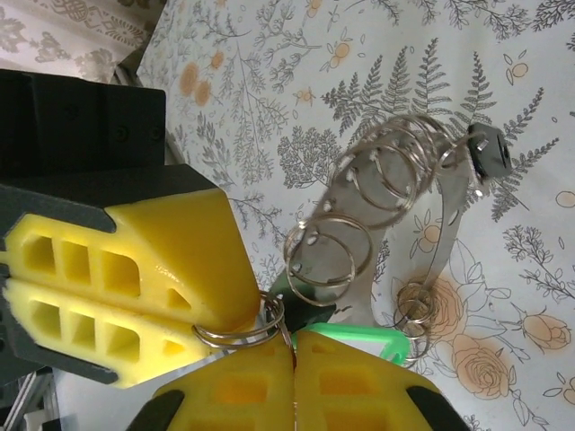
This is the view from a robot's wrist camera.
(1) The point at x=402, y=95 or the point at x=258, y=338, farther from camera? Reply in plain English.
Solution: The point at x=402, y=95 is further.
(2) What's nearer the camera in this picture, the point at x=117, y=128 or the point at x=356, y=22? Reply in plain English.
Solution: The point at x=117, y=128, I think.
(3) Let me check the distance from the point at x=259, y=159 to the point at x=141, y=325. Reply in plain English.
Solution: Estimated: 24.8 centimetres.
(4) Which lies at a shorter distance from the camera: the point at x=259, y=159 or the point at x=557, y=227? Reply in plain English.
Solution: The point at x=557, y=227 is nearer the lens.
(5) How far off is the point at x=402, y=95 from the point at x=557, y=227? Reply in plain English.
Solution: They're about 11.9 centimetres apart.
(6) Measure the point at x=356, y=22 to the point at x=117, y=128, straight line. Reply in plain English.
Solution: About 20.9 centimetres, straight-line.
